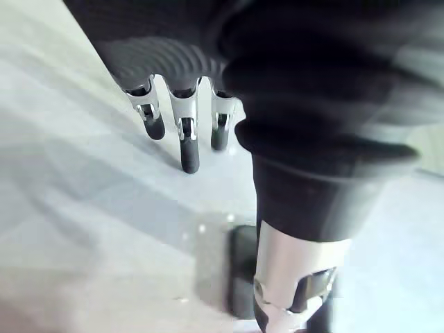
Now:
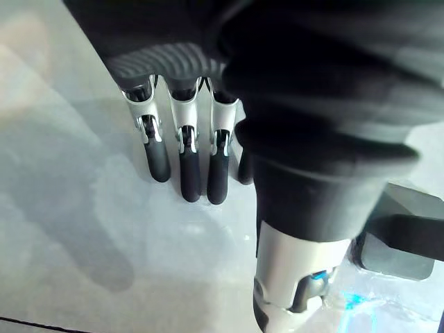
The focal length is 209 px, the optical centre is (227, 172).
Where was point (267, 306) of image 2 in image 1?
on the gripper
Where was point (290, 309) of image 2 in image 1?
on the gripper
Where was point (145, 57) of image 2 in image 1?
on the gripper
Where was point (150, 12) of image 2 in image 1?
on the gripper
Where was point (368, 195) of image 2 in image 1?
on the gripper
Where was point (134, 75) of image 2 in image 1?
on the gripper
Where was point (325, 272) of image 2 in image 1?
on the gripper
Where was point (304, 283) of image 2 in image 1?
on the gripper
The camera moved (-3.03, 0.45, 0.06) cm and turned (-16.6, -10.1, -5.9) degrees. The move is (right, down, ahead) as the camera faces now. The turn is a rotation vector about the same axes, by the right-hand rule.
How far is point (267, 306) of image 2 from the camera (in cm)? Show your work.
In image 1: it moves with the camera, so can't triangulate
Depth ≈ 7.1 cm
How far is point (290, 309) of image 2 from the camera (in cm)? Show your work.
In image 1: it moves with the camera, so can't triangulate
Depth ≈ 6.6 cm
